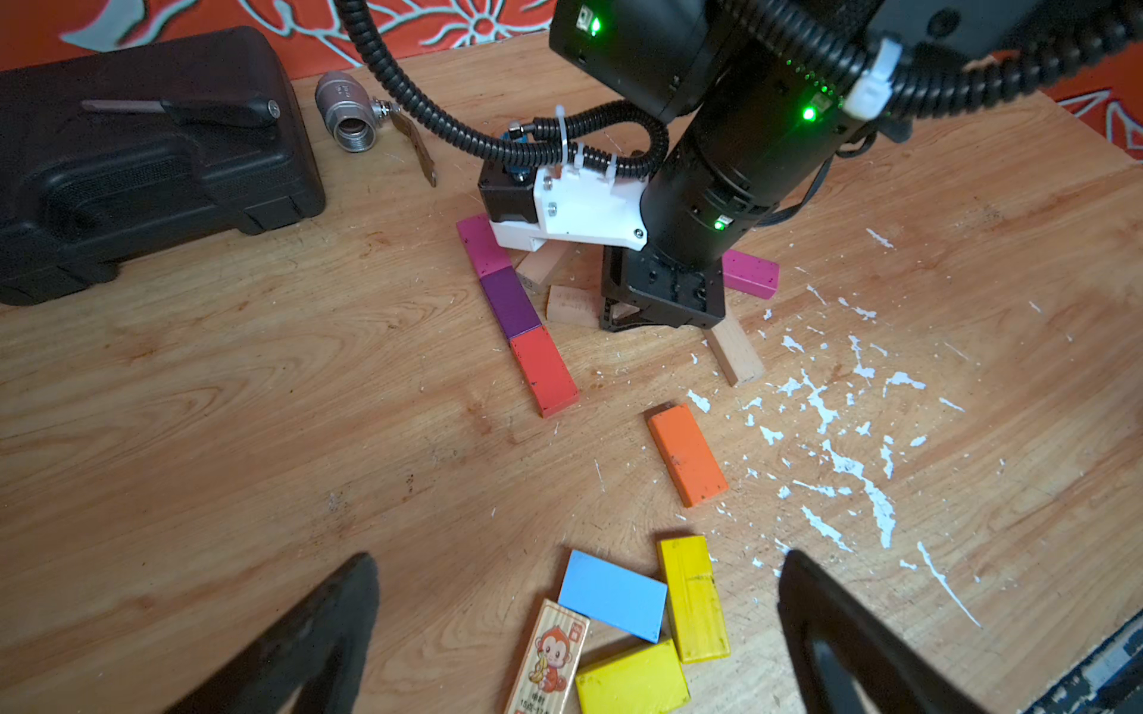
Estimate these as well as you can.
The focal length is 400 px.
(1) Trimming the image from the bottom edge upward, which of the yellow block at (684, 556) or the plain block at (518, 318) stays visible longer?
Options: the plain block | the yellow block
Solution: the plain block
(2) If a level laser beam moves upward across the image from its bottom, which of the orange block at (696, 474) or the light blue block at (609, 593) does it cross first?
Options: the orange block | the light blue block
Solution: the light blue block
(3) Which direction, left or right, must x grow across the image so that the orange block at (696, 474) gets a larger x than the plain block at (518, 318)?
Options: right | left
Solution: right
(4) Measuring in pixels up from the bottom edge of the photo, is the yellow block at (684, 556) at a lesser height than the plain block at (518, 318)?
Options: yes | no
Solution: yes
